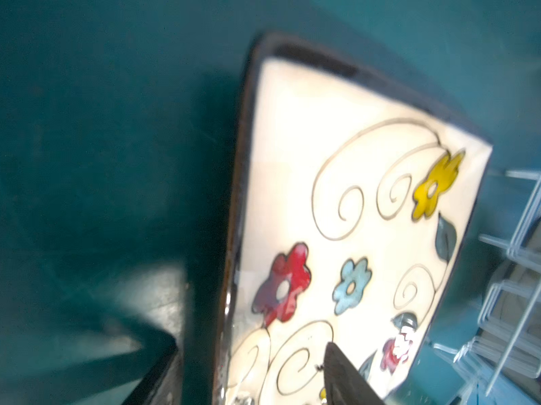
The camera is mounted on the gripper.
(1) How far away does pixel column 26, row 390 sit from the point where this was shot?
Solution: 5.9 cm
(2) From the camera, how far is pixel column 145, row 32?
Solution: 6.3 cm
(3) what depth is pixel column 459, row 170 at
Solution: 16.2 cm
(4) Tell me if pixel column 396, row 104 is farther away than pixel column 420, row 140. Write 1 for yes and 0 for no.
Solution: 0
